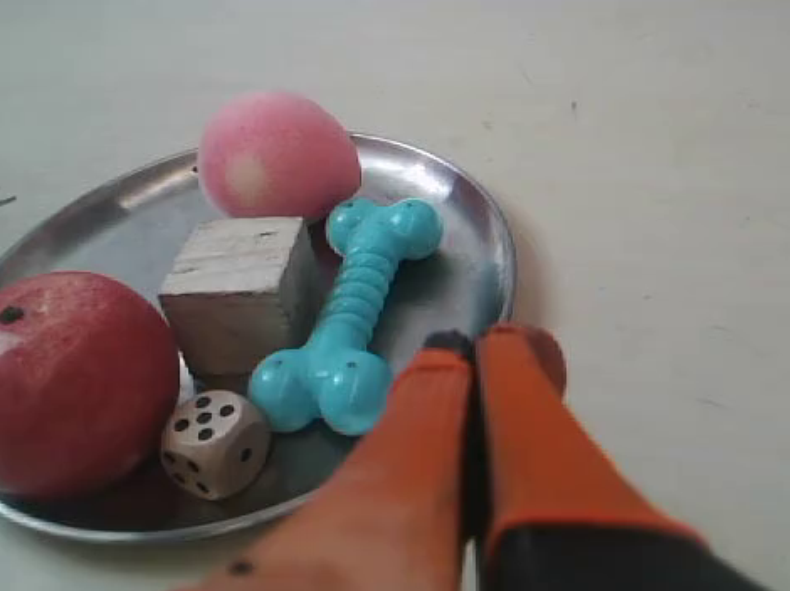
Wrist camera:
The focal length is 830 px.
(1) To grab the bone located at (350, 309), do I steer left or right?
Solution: left
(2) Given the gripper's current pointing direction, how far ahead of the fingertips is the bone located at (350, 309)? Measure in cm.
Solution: approximately 20.8 cm
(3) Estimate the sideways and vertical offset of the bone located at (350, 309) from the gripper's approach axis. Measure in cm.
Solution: 5.1 cm to the left, 10.5 cm down
